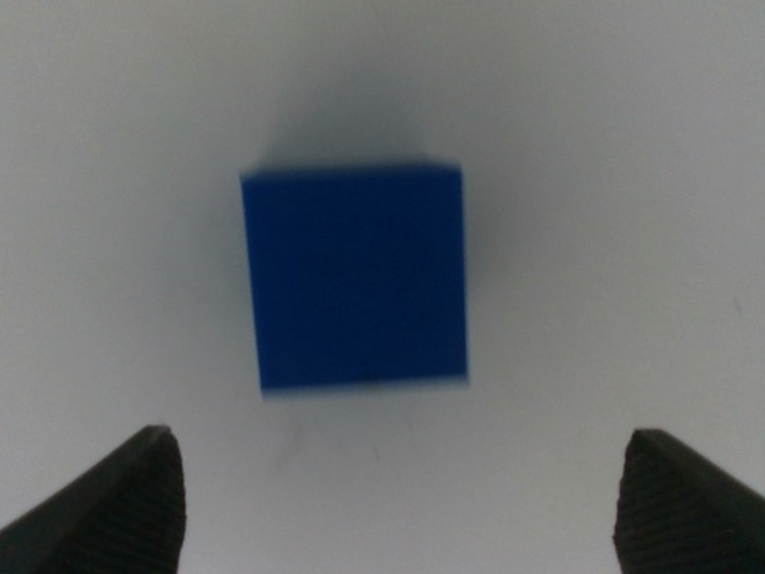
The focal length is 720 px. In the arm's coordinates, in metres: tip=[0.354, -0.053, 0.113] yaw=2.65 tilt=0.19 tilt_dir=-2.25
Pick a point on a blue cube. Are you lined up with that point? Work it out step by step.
Blue cube: at (353, 228)
Going straight down, the gripper lands at: (385, 381)
Offset right in the image: about -0.008 m
Offset up in the image: about 0.036 m
Image right, in the arm's axes = (cos(yaw), sin(yaw)) = (cos(2.65), sin(2.65)) = (-0.882, 0.472)
Image up, in the arm's axes = (-sin(yaw), cos(yaw)) = (-0.472, -0.882)
Move = offset right * image right + offset up * image up = -0.008 * (-0.882, 0.472) + 0.036 * (-0.472, -0.882) = (-0.010, -0.036) m
Target = tip + move = (0.354, -0.053) + (-0.010, -0.036) = (0.344, -0.089) m
Length of the move = sqrt((-0.010)^2 + (-0.036)^2) = 0.037 m
Lined up (within 0.02 m)? 0.037 >= 0.02, so no
